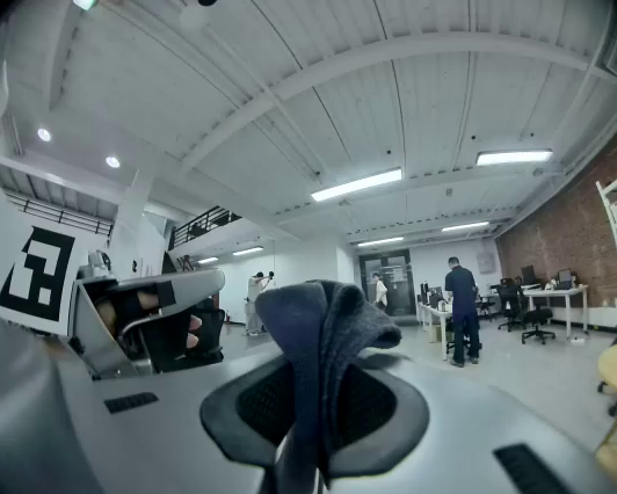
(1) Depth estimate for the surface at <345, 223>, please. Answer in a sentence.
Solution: The distance between the lens and the surface at <345, 223> is 4.09 m.
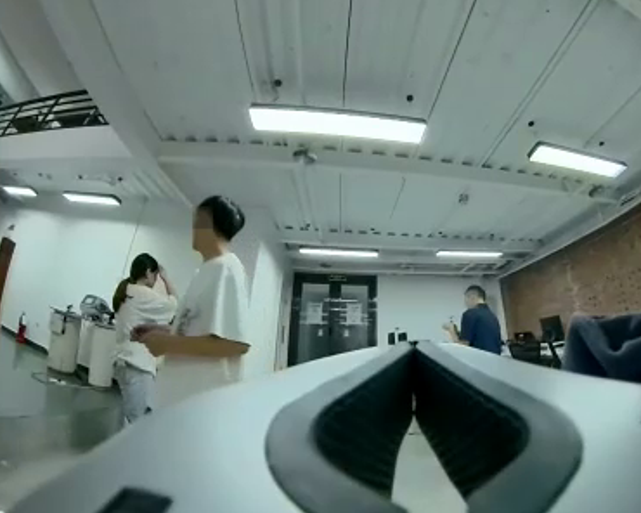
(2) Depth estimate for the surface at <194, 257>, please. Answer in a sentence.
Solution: The distance between the lens and the surface at <194, 257> is 3.42 m.
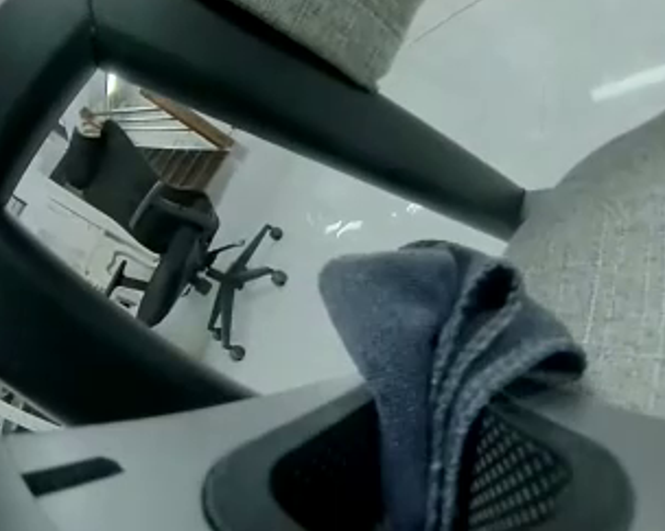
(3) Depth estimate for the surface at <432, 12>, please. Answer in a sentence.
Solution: The distance between the lens and the surface at <432, 12> is 1.56 m.
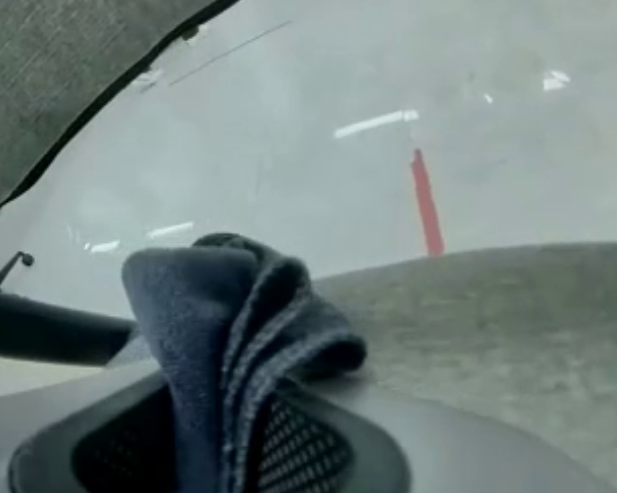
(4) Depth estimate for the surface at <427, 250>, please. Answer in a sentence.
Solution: The distance between the lens and the surface at <427, 250> is 0.60 m.
